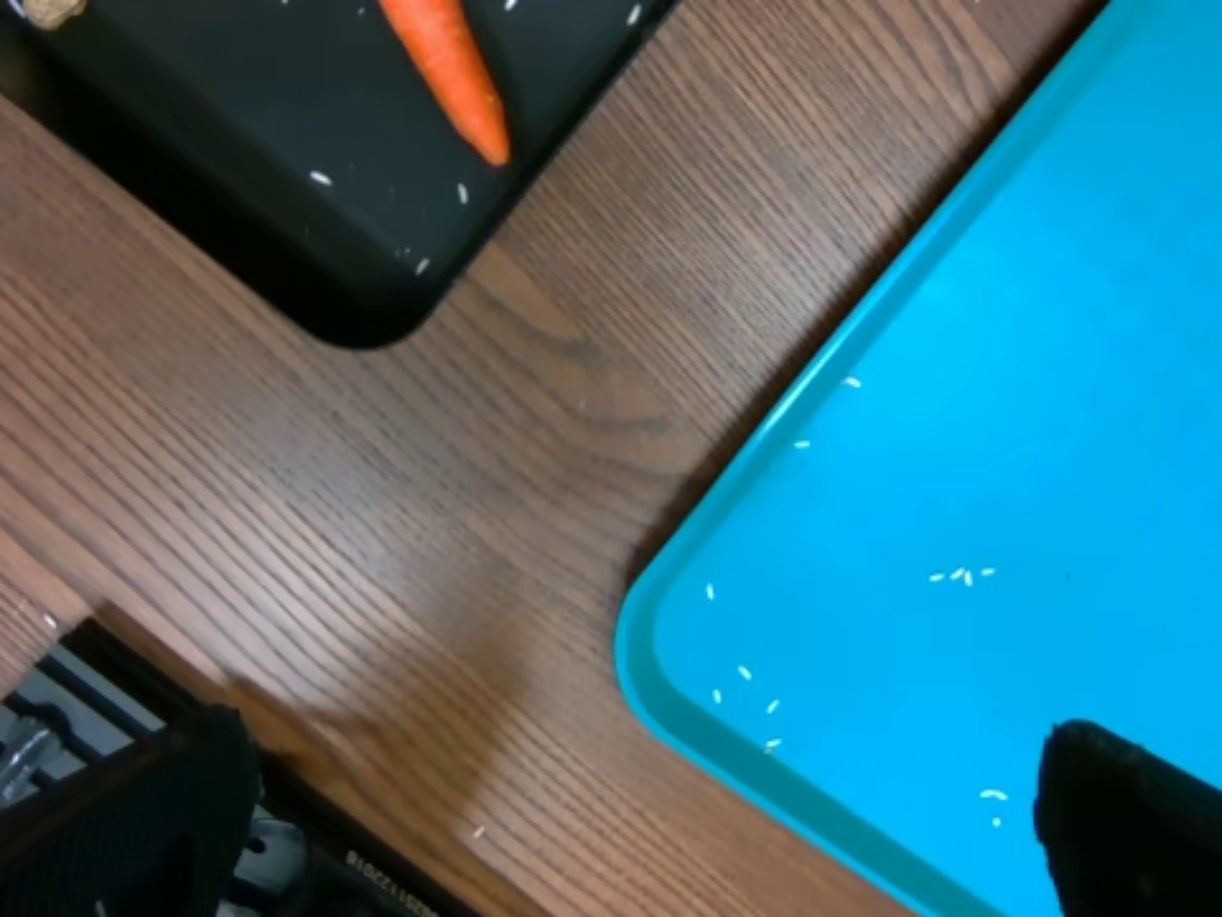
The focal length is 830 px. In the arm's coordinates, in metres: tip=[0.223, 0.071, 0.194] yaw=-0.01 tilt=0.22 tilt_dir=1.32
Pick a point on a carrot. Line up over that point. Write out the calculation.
Carrot: pixel (479, 123)
Going straight down, the gripper lands at: (615, 417)
Gap right in the picture ≈ -0.041 m
Gap up in the picture ≈ 0.094 m
Picture right, in the arm's axes = (cos(yaw), sin(yaw)) = (cos(-0.01), sin(-0.01)) = (1.000, -0.010)
Picture up, in the arm's axes = (-sin(yaw), cos(yaw)) = (0.010, 1.000)
Move = gap right × picture right + gap up × picture up = -0.041 × (1.000, -0.010) + 0.094 × (0.010, 1.000) = (-0.040, 0.094) m
Goal = tip + move = (0.223, 0.071) + (-0.040, 0.094) = (0.183, 0.165) m
Length of the move = √((-0.040)² + 0.094²) = 0.102 m
Already lined up (within 0.02 m)? 0.102 ≥ 0.02, so no
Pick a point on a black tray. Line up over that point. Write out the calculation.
Black tray: pixel (220, 98)
Going straight down, the gripper lands at: (615, 417)
Gap right in the picture ≈ -0.125 m
Gap up in the picture ≈ 0.103 m
Picture right, in the arm's axes = (cos(yaw), sin(yaw)) = (cos(-0.01), sin(-0.01)) = (1.000, -0.010)
Picture up, in the arm's axes = (-sin(yaw), cos(yaw)) = (0.010, 1.000)
Move = gap right × picture right + gap up × picture up = -0.125 × (1.000, -0.010) + 0.103 × (0.010, 1.000) = (-0.124, 0.104) m
Goal = tip + move = (0.223, 0.071) + (-0.124, 0.104) = (0.099, 0.175) m
Length of the move = √((-0.124)² + 0.104²) = 0.162 m
Already lined up (within 0.02 m)? 0.162 ≥ 0.02, so no
